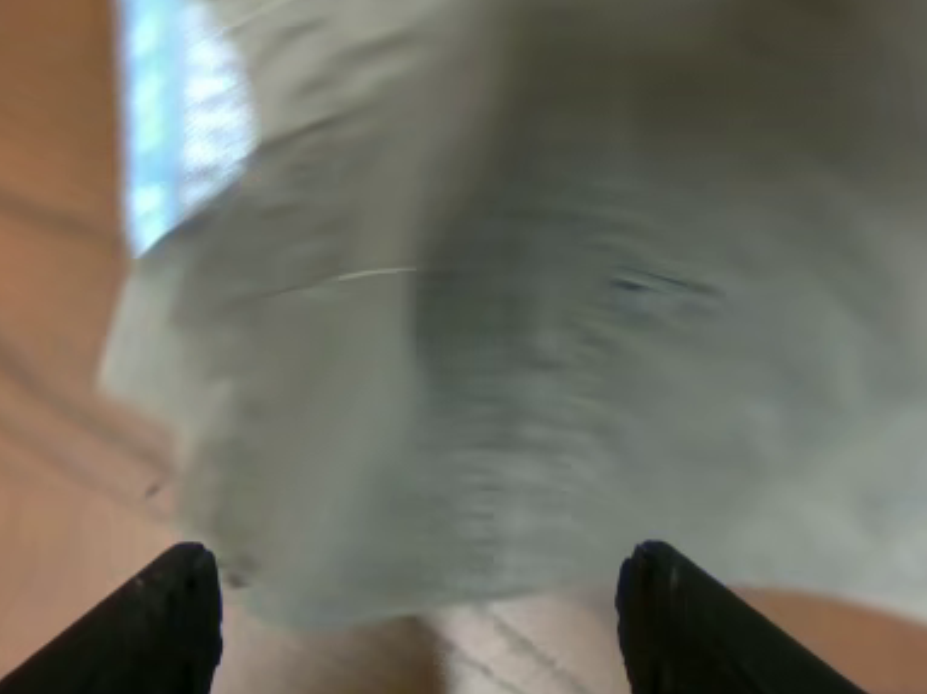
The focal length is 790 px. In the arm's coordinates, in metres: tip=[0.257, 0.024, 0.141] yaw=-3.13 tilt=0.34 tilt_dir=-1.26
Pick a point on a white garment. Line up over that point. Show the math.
White garment: pixel (688, 257)
Where the gripper would land: (471, 354)
Offset right in the image ≈ 0.061 m
Offset up in the image ≈ 0.032 m
Image right, in the arm's axes = (cos(yaw), sin(yaw)) = (cos(-3.13), sin(-3.13)) = (-1.000, -0.012)
Image up, in the arm's axes = (-sin(yaw), cos(yaw)) = (0.012, -1.000)
Move = offset right * image right + offset up * image up = 0.061 * (-1.000, -0.012) + 0.032 * (0.012, -1.000) = (-0.061, -0.033) m
Goal = tip + move = (0.257, 0.024) + (-0.061, -0.033) = (0.196, -0.009) m
Distance to move = sqrt((-0.061)^2 + (-0.033)^2) = 0.069 m
Lined up already (within 0.02 m)? 0.069 >= 0.02, so no
